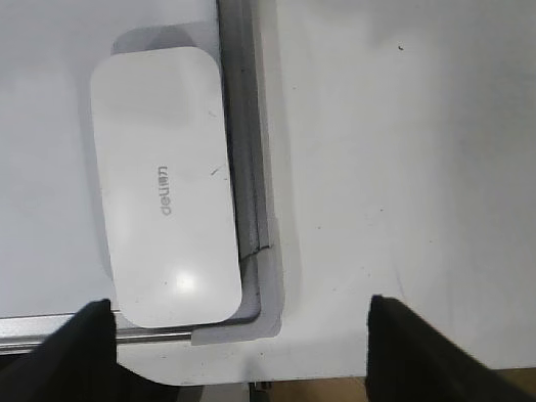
### What's the along-axis gap between the gripper tips and the eraser at (x=167, y=201), in centimetres?
11.7 cm.

### does the gripper need to shift right to line up with the eraser at (x=167, y=201)
Yes or no?
No.

